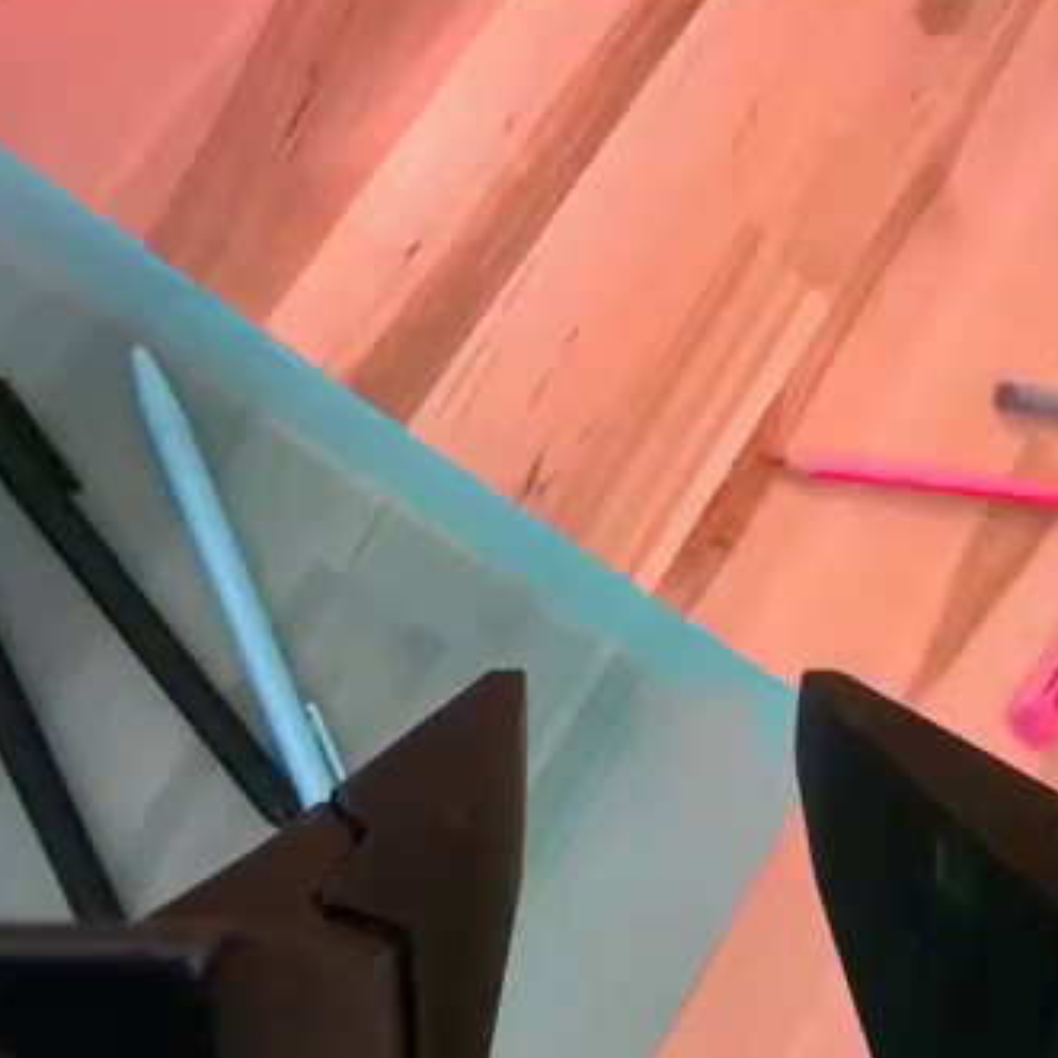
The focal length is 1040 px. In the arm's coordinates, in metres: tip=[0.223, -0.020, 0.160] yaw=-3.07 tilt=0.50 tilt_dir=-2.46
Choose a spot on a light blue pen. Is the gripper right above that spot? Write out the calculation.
Light blue pen: at (222, 567)
Going straight down, the gripper lands at: (348, 575)
Error right in the image ≈ -0.032 m
Error up in the image ≈ 0.003 m
Image right, in the arm's axes = (cos(yaw), sin(yaw)) = (cos(-3.07), sin(-3.07)) = (-0.997, -0.072)
Image up, in the arm's axes = (-sin(yaw), cos(yaw)) = (0.072, -0.997)
Move = error right · image right + error up · image up = -0.032 · (-0.997, -0.072) + 0.003 · (0.072, -0.997) = (0.032, -0.001) m
Target = tip + move = (0.223, -0.020) + (0.032, -0.001) = (0.255, -0.021) m
Length of the move = √(0.032² + (-0.001)²) = 0.032 m
Lined up (within 0.02 m)? 0.032 ≥ 0.02, so no
